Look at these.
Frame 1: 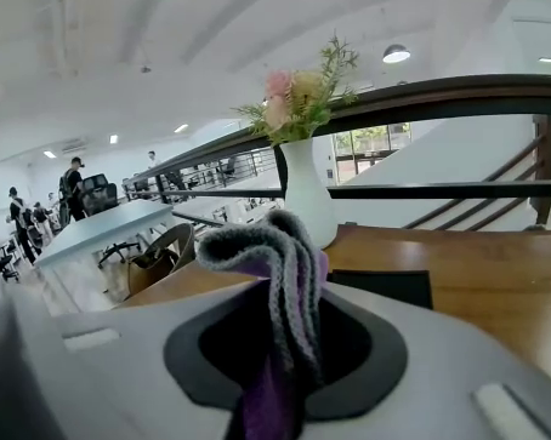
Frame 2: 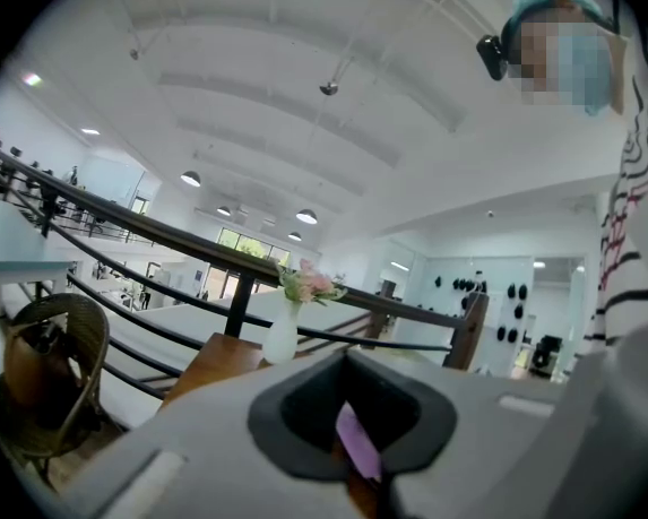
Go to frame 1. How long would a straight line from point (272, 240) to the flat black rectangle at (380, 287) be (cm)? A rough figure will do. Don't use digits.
nine centimetres
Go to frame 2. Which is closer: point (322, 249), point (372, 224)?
point (372, 224)
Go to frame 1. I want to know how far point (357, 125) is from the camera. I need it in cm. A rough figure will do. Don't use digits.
thirty-eight centimetres
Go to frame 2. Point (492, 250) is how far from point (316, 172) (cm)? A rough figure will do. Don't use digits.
five hundred six centimetres
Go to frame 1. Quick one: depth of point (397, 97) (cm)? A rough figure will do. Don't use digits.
twenty-nine centimetres
